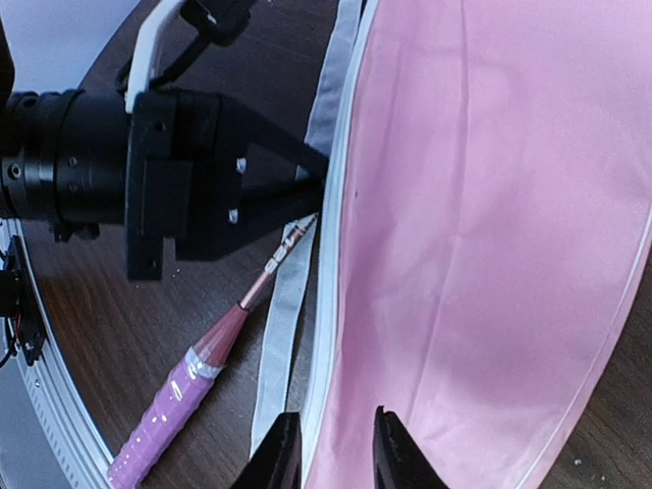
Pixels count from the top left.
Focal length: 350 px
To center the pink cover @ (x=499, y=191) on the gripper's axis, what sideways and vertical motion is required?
8.3 cm to the right, 4.7 cm up.
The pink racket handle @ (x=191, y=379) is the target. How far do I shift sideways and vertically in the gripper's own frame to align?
8.5 cm to the left, 6.1 cm down.
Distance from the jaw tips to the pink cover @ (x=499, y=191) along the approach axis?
9.4 cm.
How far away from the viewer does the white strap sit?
19.6 cm.
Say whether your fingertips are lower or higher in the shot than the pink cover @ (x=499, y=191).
Lower.
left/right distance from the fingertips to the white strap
2.4 cm to the left.
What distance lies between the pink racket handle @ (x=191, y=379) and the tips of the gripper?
12.7 cm.
